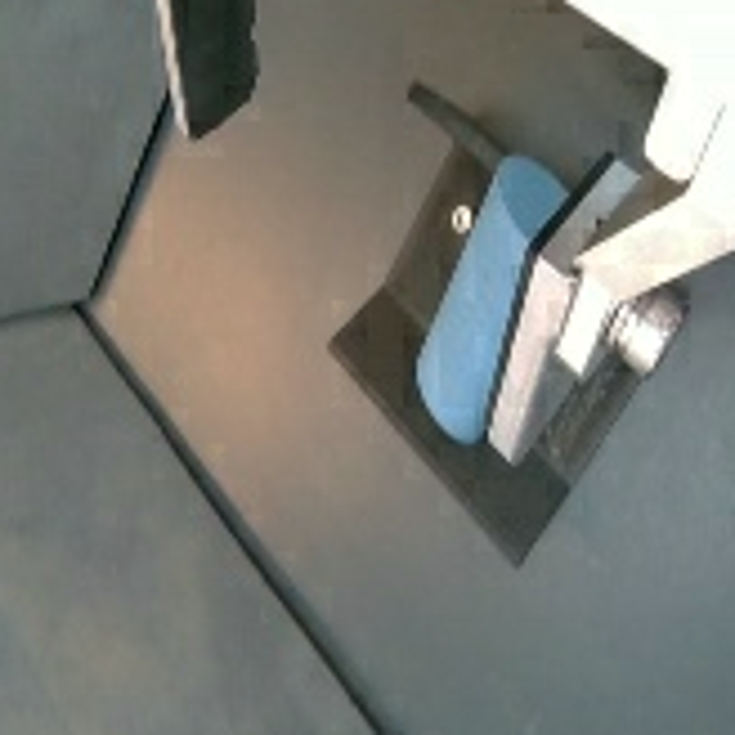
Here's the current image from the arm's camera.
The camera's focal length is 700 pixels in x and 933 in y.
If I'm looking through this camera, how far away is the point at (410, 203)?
around 36.5 cm
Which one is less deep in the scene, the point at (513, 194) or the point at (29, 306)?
the point at (513, 194)
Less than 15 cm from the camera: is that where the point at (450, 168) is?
no
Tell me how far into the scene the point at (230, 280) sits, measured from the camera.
around 41.8 cm
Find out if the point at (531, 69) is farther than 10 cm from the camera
yes
